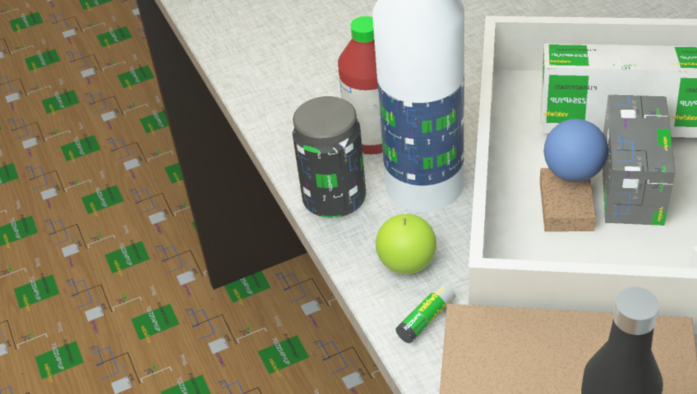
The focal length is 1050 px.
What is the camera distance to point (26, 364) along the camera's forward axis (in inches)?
78.74

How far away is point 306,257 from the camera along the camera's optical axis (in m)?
2.139

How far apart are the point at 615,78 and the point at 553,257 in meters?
0.217

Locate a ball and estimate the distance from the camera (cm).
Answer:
[575, 150], 107.1 cm

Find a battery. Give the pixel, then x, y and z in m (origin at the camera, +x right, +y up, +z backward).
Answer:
(425, 313), at (0.075, -0.113, -1.015)

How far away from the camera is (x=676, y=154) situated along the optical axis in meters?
1.167

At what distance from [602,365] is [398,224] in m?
0.317

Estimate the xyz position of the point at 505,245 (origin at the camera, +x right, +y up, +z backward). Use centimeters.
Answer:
(16.4, -5.0, -109.2)

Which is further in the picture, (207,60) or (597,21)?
(207,60)

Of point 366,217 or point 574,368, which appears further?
point 366,217

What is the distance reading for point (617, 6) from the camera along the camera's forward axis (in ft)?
4.512

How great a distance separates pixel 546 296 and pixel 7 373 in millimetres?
1319

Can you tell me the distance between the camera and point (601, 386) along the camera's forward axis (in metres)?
0.786

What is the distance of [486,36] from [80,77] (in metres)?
1.630

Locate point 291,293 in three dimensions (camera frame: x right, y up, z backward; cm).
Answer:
(-11.3, -19.2, -207.4)

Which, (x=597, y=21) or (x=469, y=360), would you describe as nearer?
(x=469, y=360)

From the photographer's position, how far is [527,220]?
111.4 centimetres

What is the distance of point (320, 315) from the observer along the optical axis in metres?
2.029

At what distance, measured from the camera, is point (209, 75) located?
1339 mm

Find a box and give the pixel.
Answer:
(566, 203)
